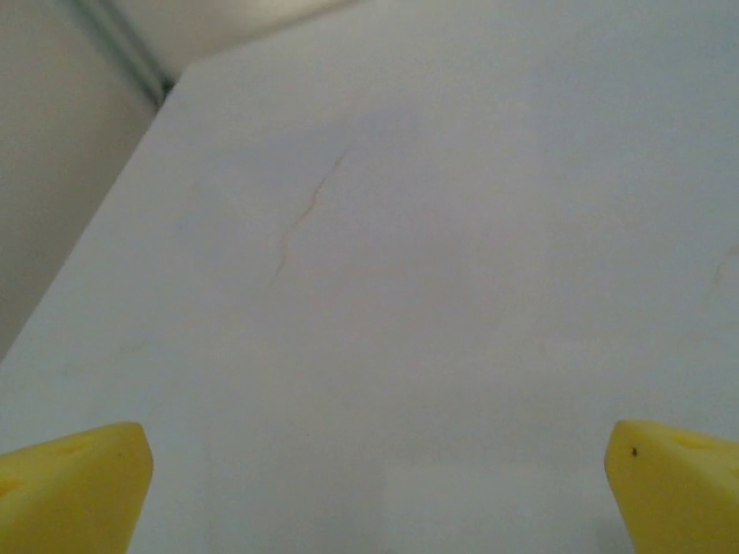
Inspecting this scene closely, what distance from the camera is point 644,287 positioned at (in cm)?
15.8

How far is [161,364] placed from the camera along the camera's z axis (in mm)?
219

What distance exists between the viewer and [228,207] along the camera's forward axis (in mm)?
282

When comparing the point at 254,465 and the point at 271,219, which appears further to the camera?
the point at 271,219

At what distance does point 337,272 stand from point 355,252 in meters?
0.01

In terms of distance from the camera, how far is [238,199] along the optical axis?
11.18 inches

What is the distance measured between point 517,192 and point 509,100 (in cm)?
7.3

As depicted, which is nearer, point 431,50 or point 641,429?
point 641,429

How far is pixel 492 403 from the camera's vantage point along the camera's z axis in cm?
15.2

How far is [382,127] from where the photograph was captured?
27.5 cm

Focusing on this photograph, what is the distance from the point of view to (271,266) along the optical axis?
0.23 m

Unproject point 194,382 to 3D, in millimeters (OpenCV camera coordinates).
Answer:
(-79, 48, 204)

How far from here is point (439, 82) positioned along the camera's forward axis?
0.931 ft

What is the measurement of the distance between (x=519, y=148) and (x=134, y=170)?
0.30 meters

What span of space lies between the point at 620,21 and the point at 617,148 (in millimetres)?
111

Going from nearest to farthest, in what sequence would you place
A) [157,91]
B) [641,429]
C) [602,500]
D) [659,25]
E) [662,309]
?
[641,429]
[602,500]
[662,309]
[659,25]
[157,91]

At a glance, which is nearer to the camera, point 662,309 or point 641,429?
point 641,429

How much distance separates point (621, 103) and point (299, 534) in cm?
23.3

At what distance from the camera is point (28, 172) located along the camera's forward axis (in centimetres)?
37.1

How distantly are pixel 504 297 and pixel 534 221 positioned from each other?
4.0cm

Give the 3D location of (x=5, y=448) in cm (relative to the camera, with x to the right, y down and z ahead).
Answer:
(-17.9, 8.5, 22.1)

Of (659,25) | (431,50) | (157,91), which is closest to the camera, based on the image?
(659,25)

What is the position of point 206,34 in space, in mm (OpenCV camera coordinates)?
(-171, -252, 468)
